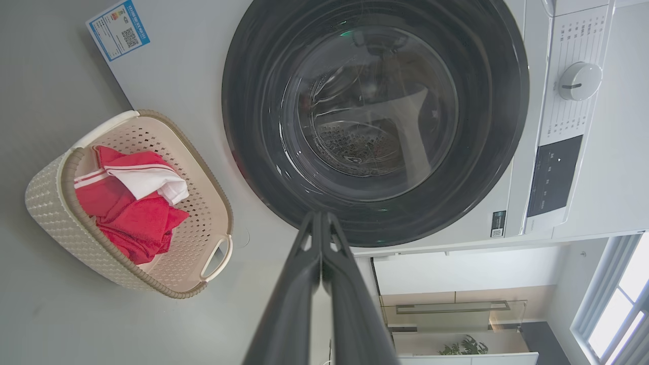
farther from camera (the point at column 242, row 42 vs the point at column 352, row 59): point at column 352, row 59
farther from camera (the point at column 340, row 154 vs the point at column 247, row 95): point at column 340, row 154
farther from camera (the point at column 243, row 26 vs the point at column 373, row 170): point at column 373, row 170
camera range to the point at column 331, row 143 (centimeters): 47.8
